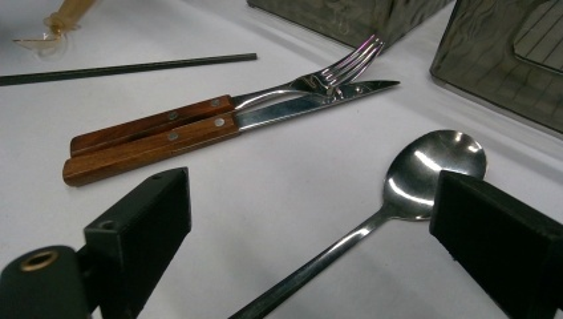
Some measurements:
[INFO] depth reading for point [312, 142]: 164 millimeters.
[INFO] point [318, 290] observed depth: 117 millimeters.
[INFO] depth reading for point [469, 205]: 75 millimeters.
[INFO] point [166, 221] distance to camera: 73 millimeters.
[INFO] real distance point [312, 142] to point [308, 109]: 23 millimeters.
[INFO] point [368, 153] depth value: 157 millimeters.
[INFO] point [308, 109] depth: 174 millimeters.
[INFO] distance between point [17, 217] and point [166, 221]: 134 millimeters.
